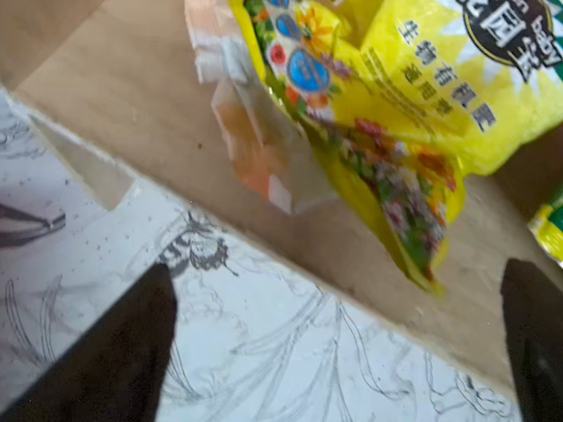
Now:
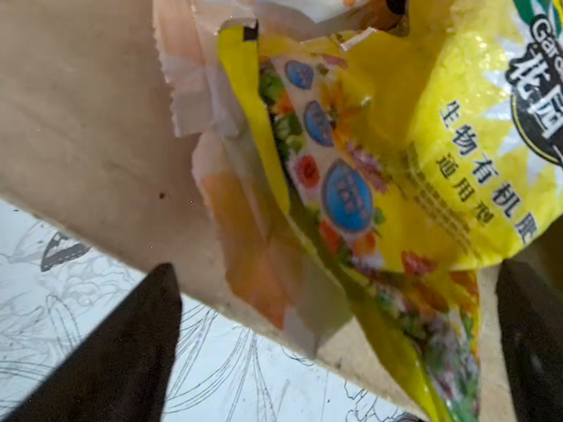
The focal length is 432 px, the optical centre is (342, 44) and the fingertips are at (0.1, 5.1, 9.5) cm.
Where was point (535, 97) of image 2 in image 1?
[485, 13]
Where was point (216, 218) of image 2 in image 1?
[227, 130]
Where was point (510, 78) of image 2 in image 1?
[459, 0]
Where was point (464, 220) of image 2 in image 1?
[423, 110]
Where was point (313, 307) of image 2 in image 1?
[294, 180]
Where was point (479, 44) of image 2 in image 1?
out of view
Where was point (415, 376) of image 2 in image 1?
[367, 206]
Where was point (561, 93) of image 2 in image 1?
[511, 9]
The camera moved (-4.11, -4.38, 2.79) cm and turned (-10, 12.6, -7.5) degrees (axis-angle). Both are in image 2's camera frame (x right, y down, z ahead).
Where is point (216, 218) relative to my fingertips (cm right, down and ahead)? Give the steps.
Match in image 1: (227, 130)
Lens distortion: small
With the camera's turn undone = (227, 130) rotated by (10, -12.6, 7.5) degrees = (114, 34)
Parallax in y = 34 − 218 = -184 px
Pixels from centre = 34 − 44 = -10 px
Depth = (focal length × move down − pixels from centre × move ahead) ÷ parallax = (432 × (-4.38) − (-10) × 2.79) ÷ (-184) = (-1892.16 − (-27.9)) ÷ (-184) = -1864.26 ÷ (-184) = 10.1 cm
Right of the camera ≈ -3.0 cm
Down from the camera ≈ 3.8 cm
From the fingertips = (right, down, depth) − fingertips = (-3.0, 3.8, 10.1) − (0.1, 5.1, 9.5) = (-3.1, -1.3, 0.6) cm
Between the fingers? maybe
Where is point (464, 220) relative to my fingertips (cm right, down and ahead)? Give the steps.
Match in image 1: (423, 110)
Lens distortion: small
With the camera's turn undone = (423, 110) rotated by (10, -12.6, 7.5) degrees = (323, 37)
Parallax in y = 37 − 220 = -183 px
Pixels from centre = 37 − 44 = -7 px
Depth = (focal length × move down − pixels from centre × move ahead) ÷ parallax = (432 × (-4.38) − (-7) × 2.79) ÷ (-183) = (-1892.16 − (-19.53)) ÷ (-183) = -1872.63 ÷ (-183) = 10.2 cm
Right of the camera ≈ 2.9 cm
Down from the camera ≈ 3.9 cm
From the fingertips = (right, down, depth) − fingertips = (2.9, 3.9, 10.2) − (0.1, 5.1, 9.5) = (2.8, -1.2, 0.7) cm
Between the fingers? maybe
